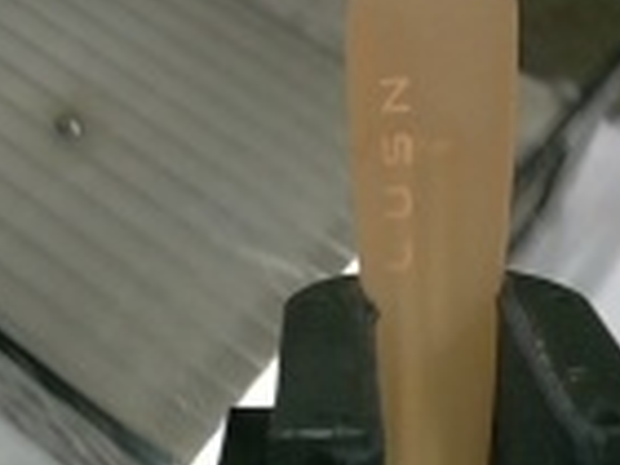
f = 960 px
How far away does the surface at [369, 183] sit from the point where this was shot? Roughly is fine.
~9 centimeters
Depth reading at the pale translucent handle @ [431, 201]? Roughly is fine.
~9 centimeters
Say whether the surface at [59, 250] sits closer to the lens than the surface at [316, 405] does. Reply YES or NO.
NO
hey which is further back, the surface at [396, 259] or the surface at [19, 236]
the surface at [19, 236]
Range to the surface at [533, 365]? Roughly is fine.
~8 centimeters
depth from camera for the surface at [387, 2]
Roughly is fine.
~9 centimeters
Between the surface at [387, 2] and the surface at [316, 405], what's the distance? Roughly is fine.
~4 centimeters
